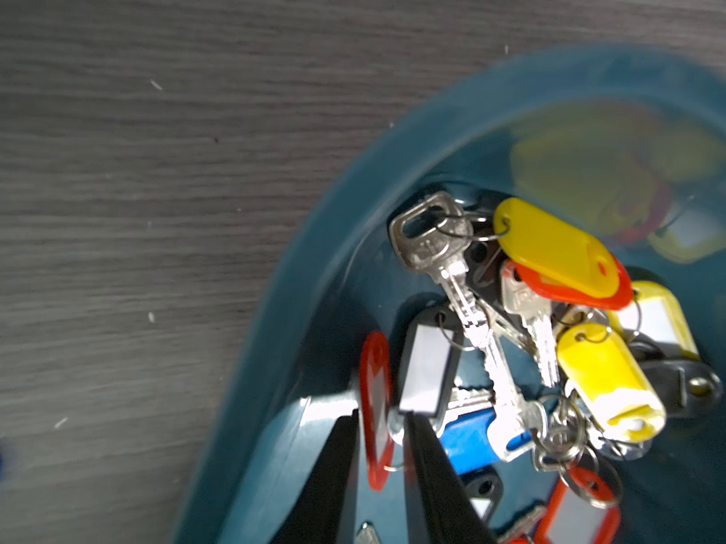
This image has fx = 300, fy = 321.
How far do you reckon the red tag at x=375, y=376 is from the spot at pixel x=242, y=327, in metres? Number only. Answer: 0.046
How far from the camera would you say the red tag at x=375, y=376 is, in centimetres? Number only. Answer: 10.0
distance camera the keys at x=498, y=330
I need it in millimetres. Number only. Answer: 107
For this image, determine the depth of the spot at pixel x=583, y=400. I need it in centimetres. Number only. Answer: 11.0
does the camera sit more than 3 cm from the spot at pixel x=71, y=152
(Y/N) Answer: Y
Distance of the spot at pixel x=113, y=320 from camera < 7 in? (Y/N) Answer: Y
